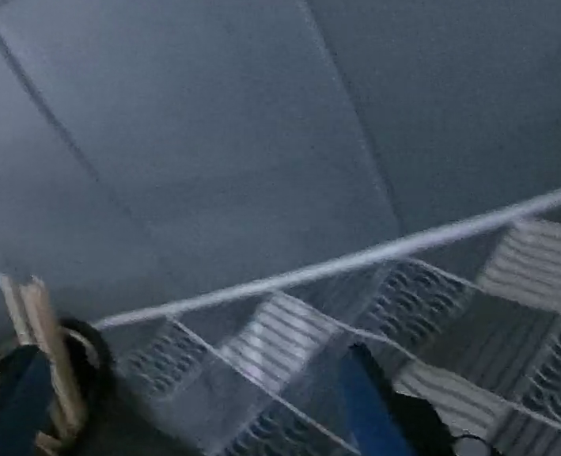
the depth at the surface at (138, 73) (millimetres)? The distance between the lens and the surface at (138, 73) is 319 mm.
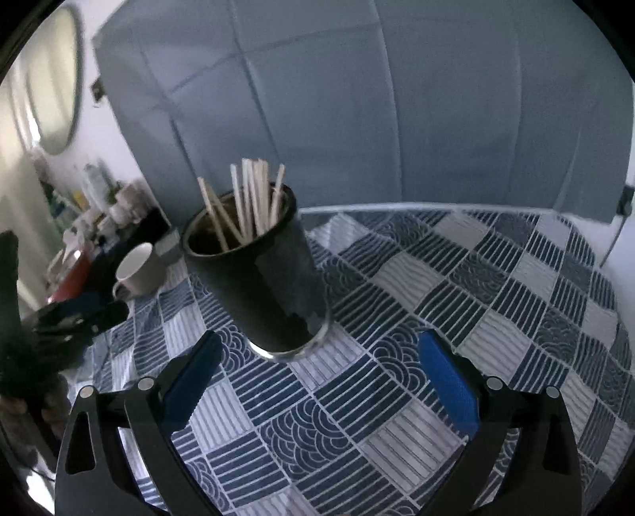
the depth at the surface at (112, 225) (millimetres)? The distance between the lens and the surface at (112, 225) is 521 mm.
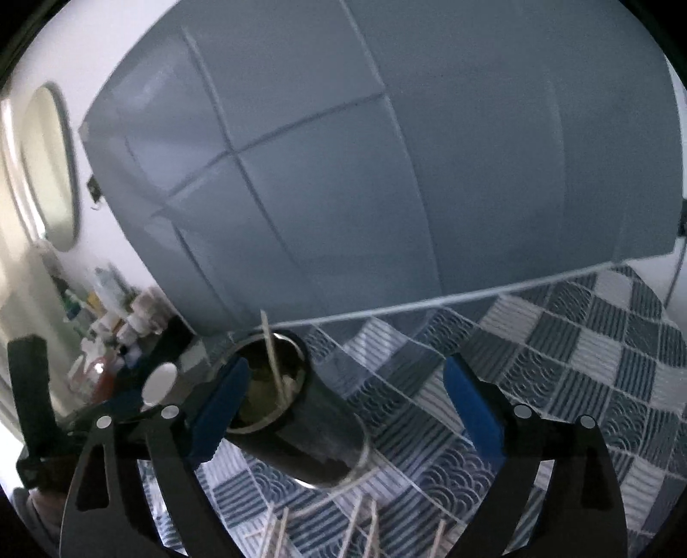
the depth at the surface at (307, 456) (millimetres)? The distance between the lens and the surface at (307, 456) is 184 mm.
